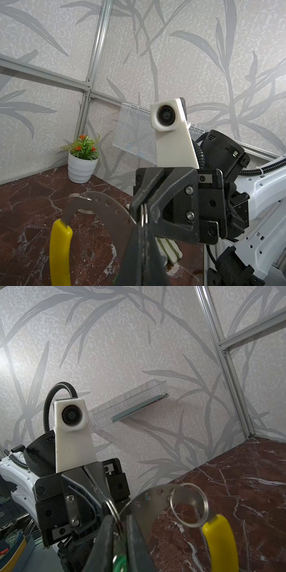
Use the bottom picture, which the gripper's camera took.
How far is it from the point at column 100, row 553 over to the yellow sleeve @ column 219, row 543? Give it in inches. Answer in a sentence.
As the crow flies, the point at column 100, row 553 to the yellow sleeve @ column 219, row 543 is 3.0 in.

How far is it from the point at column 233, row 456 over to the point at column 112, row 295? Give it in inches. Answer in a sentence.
As the crow flies, the point at column 233, row 456 to the point at column 112, row 295 is 30.3 in.

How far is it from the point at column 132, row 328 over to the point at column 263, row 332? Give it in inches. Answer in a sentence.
As the crow flies, the point at column 132, row 328 to the point at column 263, row 332 is 17.6 in.

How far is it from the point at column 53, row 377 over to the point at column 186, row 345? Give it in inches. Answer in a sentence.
As the crow flies, the point at column 53, row 377 to the point at column 186, row 345 is 22.9 in.

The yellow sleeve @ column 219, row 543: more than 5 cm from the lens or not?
Yep

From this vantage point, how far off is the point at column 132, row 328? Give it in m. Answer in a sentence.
The point at column 132, row 328 appears at a camera distance of 0.672 m.

